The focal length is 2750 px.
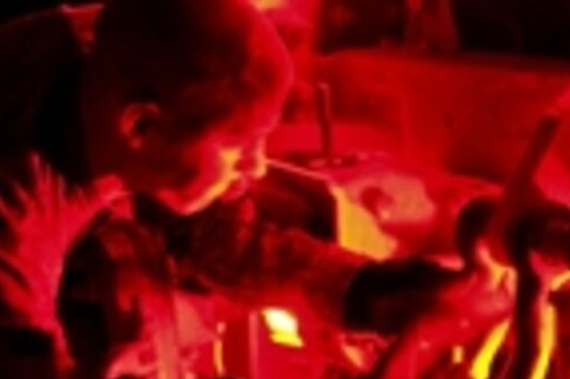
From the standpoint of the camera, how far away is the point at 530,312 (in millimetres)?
4145

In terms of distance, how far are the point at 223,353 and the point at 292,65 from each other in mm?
600

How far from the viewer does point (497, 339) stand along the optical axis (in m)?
4.30

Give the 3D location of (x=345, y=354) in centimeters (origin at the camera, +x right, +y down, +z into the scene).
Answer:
(10, 28, 464)

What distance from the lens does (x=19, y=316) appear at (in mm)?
4000

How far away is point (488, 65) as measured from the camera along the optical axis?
15.8 ft

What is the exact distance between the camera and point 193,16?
3.96 meters

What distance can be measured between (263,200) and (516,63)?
0.51 metres

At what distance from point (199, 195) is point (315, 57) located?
1129mm

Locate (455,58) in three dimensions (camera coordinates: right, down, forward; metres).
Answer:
(0.31, -0.24, 4.96)

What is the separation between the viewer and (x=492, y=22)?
536 cm

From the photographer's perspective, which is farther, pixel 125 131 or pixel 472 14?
pixel 472 14

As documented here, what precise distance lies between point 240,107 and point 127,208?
0.59 metres

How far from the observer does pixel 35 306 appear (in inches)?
159

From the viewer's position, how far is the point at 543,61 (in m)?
4.93

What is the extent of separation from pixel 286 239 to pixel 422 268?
32cm

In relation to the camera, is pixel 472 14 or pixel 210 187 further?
pixel 472 14

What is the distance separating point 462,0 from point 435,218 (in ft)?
2.64

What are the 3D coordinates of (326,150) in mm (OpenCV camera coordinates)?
(72, -69, 4826)

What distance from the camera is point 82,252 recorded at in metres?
4.58

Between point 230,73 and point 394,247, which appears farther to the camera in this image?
point 394,247
